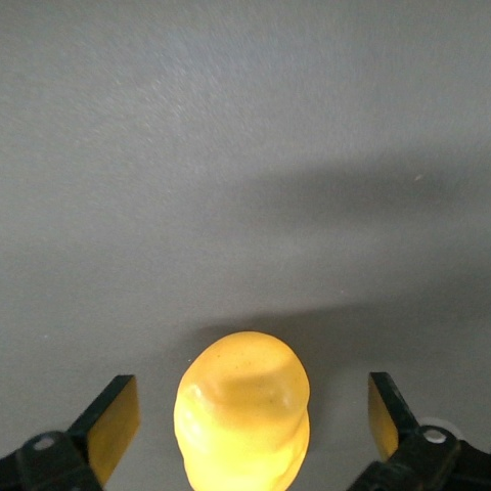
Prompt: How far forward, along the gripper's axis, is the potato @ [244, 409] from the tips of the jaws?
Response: 6 mm

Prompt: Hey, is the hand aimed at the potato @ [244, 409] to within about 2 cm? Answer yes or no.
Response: yes

